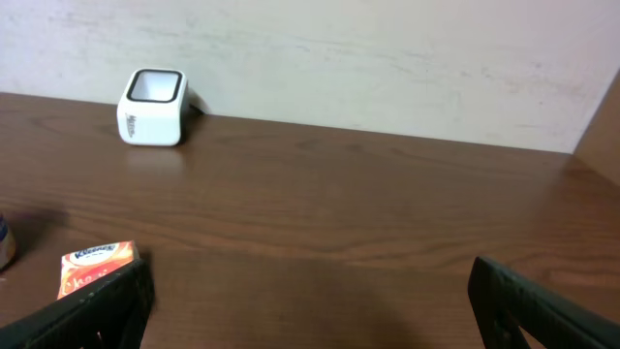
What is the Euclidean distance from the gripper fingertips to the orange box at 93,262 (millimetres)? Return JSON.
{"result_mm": 233}
